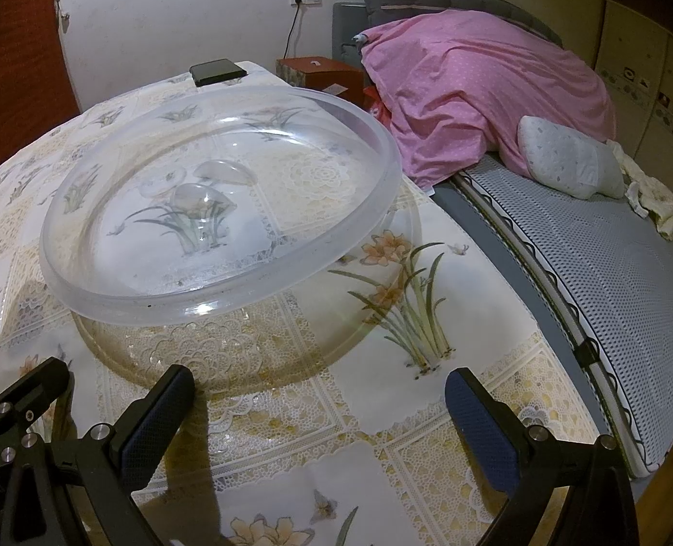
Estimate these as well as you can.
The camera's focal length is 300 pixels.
The camera is separated from pixel (398, 447) by 94 millimetres.
Pixel (503, 374) has a depth from the camera of 113 millimetres.
The image puts pixel (322, 205) at a depth of 171 millimetres.
As the crow flies, pixel (450, 335) to pixel (398, 447) is 55 millimetres.
Relative to the camera, pixel (450, 335) sits at a depth of 124 millimetres.
The vector from pixel (176, 456) to pixel (324, 332) has a length of 80 millimetres.
